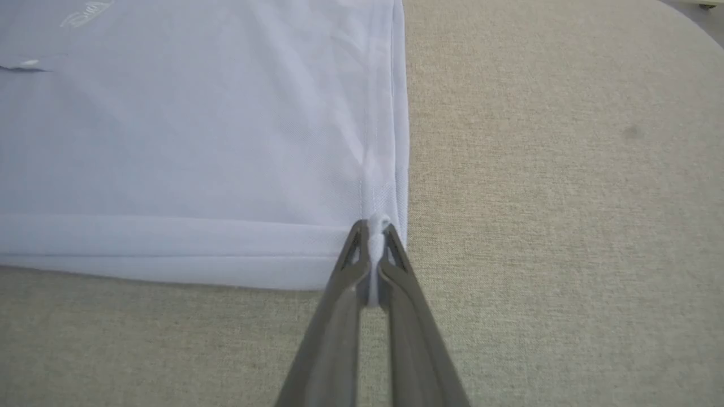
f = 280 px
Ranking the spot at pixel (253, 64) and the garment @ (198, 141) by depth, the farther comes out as the spot at pixel (253, 64).
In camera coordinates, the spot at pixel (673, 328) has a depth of 0.131 m.
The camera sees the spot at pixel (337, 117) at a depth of 0.181 m.
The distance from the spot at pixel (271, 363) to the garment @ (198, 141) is 0.137 m.
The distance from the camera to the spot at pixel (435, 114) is 0.186 m.
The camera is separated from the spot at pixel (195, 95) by 0.191 m.
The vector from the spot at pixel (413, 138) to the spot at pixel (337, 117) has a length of 0.051 m.
